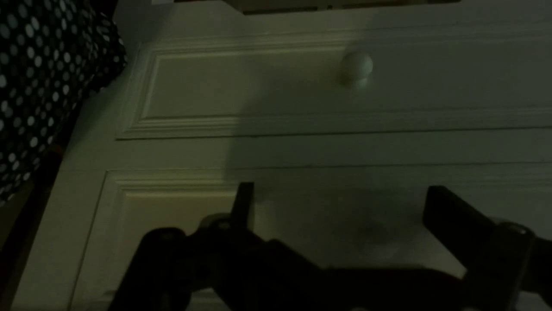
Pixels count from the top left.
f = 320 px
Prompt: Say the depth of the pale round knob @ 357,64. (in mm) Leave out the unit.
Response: 190

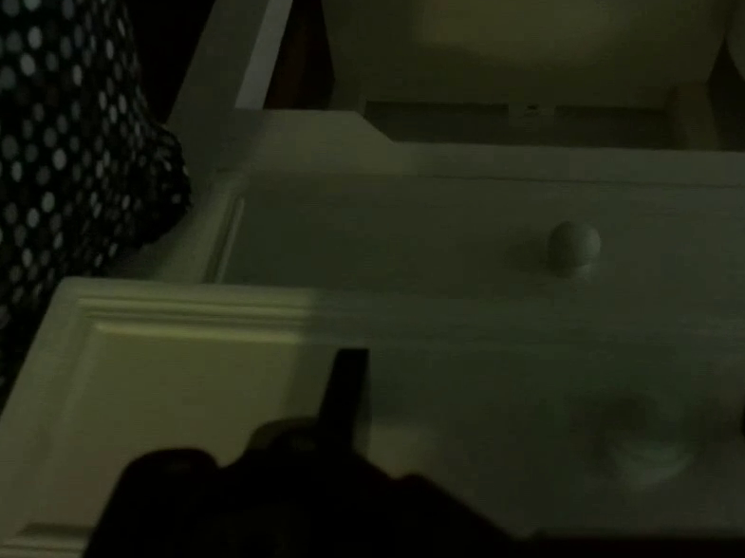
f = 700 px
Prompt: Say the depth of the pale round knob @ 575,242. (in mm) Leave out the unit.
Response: 257

